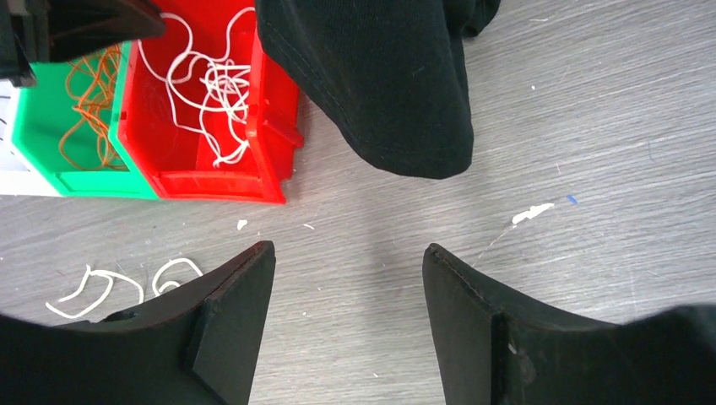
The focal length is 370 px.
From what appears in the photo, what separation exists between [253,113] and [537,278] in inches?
8.74

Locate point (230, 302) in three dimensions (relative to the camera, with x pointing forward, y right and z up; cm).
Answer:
(9.7, -3.3, -2.5)

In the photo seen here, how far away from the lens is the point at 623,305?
0.762ft

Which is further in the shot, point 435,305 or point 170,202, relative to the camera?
point 170,202

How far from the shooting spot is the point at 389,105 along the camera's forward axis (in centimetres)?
12.2

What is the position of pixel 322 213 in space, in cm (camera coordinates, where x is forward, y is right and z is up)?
(30.3, -2.5, -0.6)

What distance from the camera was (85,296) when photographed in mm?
367

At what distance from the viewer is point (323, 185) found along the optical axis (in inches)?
12.03

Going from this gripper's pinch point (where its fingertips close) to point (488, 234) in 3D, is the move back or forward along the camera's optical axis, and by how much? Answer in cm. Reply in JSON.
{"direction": "forward", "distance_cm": 11.3}

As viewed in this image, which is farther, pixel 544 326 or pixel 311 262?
pixel 311 262

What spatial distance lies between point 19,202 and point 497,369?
0.536 meters

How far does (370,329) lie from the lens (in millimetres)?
279

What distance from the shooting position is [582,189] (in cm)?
24.8

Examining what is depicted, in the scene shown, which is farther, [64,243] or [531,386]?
[64,243]

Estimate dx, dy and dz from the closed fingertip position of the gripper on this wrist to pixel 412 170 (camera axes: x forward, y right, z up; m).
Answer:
(0.003, 0.028, 0.033)

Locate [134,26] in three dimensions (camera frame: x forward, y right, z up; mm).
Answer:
(237, -144, 119)

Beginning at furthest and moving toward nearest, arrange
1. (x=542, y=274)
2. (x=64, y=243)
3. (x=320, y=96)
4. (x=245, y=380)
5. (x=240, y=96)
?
(x=64, y=243) → (x=240, y=96) → (x=542, y=274) → (x=320, y=96) → (x=245, y=380)

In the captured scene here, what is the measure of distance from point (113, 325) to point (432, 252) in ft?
0.330

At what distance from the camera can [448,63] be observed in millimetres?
112

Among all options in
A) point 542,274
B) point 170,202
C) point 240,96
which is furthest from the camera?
point 170,202

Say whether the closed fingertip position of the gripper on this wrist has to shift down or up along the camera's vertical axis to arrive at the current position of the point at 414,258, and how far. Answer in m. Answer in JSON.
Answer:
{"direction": "down", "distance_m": 0.021}

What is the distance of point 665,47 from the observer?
244mm

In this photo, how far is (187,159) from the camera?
332 millimetres

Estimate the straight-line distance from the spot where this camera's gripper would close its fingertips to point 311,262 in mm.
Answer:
156

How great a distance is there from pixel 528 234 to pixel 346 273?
0.137m

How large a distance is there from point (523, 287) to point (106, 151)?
398 millimetres

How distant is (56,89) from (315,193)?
0.262 meters
